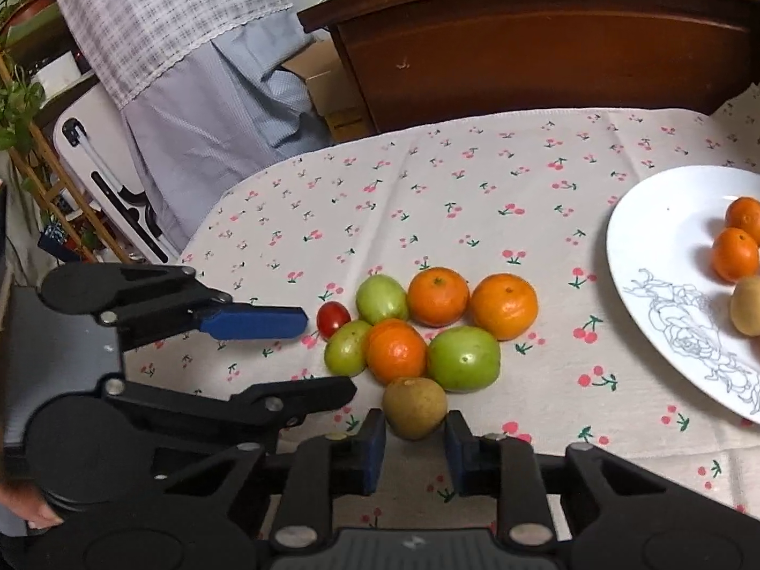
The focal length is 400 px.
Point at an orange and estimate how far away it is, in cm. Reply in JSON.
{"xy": [503, 306], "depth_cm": 18.0}
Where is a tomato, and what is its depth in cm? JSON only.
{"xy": [333, 314], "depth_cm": 21.8}
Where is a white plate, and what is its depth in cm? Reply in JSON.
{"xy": [663, 229], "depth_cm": 19.8}
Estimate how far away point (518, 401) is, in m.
0.171
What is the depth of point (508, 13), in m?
0.277
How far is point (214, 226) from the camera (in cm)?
37.1
